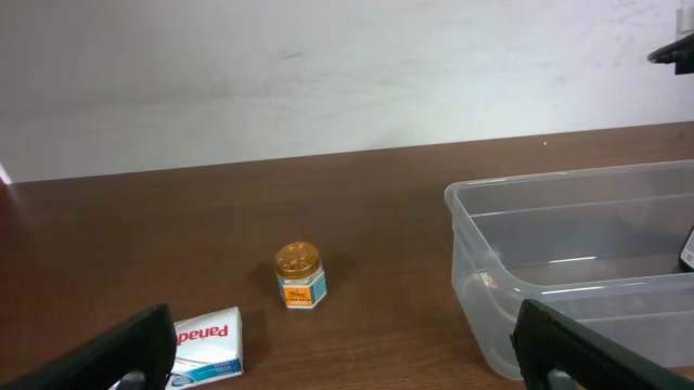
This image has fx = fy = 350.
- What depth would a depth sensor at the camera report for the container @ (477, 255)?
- 0.227 metres
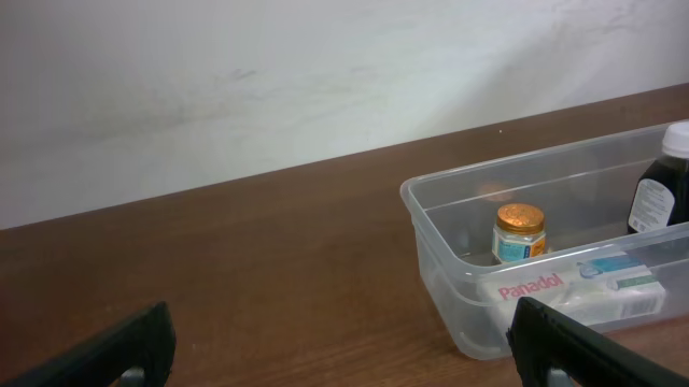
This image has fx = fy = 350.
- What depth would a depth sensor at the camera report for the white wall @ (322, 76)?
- 0.563 metres
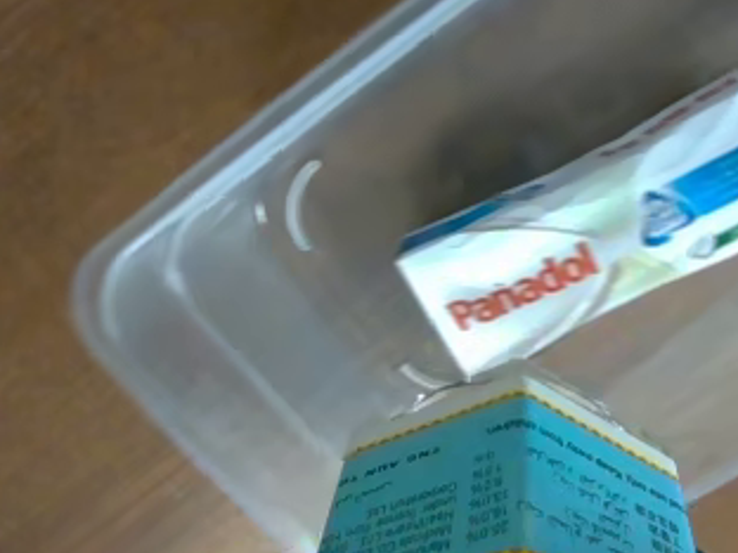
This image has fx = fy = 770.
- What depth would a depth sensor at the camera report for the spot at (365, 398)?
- 0.296 metres
